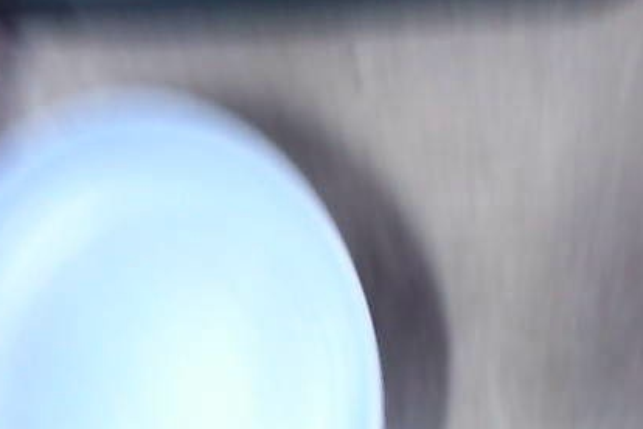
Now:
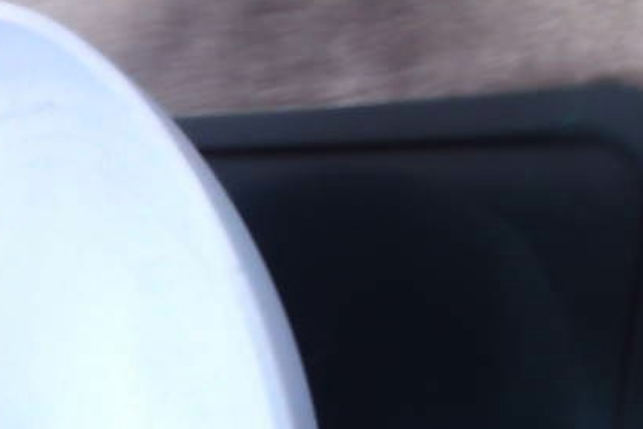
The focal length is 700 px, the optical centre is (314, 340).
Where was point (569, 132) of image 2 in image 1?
out of view
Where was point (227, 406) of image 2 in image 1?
out of view
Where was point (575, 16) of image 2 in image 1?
out of view
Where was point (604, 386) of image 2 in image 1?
out of view
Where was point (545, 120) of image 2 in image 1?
out of view
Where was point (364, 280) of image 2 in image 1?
out of view
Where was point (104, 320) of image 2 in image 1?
out of view
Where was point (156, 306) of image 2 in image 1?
out of view
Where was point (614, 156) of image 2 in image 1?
out of view
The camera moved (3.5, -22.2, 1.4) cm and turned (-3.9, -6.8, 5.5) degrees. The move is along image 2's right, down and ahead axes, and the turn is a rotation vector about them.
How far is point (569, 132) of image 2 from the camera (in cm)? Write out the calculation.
Match in image 1: out of view, so can't triangulate
Depth by eye ≈ 14.3 cm
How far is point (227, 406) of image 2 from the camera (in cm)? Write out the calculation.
Match in image 1: out of view, so can't triangulate
Depth by eye ≈ 13.4 cm
